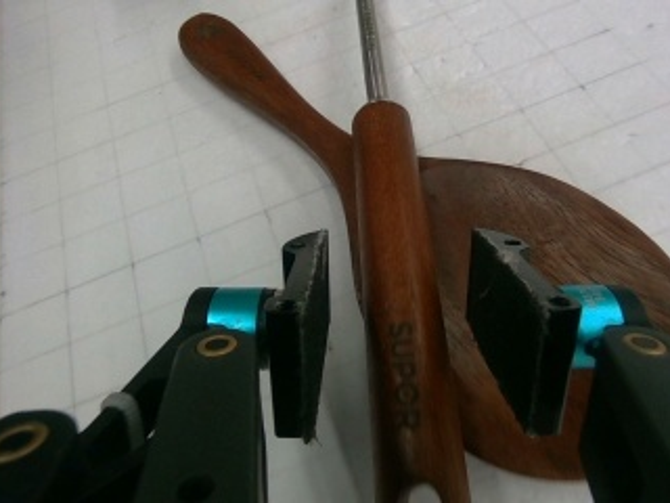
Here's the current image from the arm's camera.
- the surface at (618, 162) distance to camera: 140 millimeters
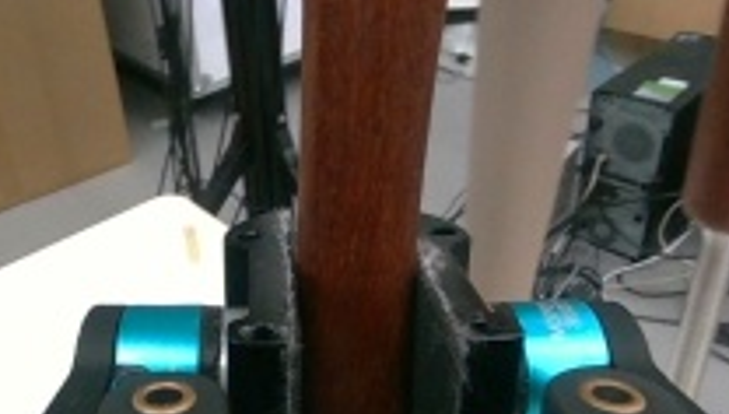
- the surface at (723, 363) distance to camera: 1456 millimeters
